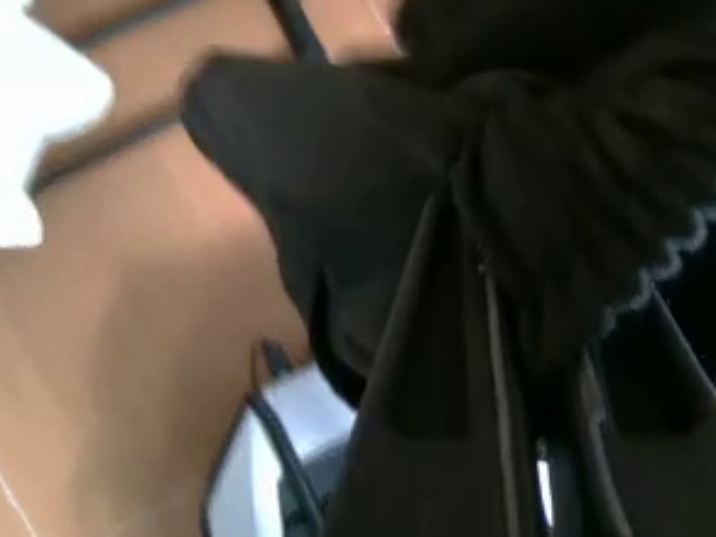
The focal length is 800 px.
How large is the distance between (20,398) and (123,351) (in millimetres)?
152

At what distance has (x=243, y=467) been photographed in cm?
102.0

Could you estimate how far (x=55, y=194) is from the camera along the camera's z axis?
4.073 feet

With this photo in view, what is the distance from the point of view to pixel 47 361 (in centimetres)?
122.8

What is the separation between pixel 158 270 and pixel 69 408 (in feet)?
0.76

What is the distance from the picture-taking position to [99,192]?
1.25m

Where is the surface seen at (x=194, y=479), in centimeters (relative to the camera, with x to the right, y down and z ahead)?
(-23.6, 31.2, 124.3)

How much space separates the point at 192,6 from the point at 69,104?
0.50 meters

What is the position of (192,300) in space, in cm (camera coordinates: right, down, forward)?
(-24.5, 4.7, 126.0)

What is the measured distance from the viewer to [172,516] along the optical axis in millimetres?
1237

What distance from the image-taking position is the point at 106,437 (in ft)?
4.04

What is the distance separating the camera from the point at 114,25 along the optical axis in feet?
4.10

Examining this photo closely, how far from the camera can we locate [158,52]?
1.26m

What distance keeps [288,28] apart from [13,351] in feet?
2.07

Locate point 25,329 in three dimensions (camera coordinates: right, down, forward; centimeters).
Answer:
(-47.5, 8.7, 122.7)

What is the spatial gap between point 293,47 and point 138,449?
65.6 centimetres

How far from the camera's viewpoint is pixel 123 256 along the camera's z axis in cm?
125.1
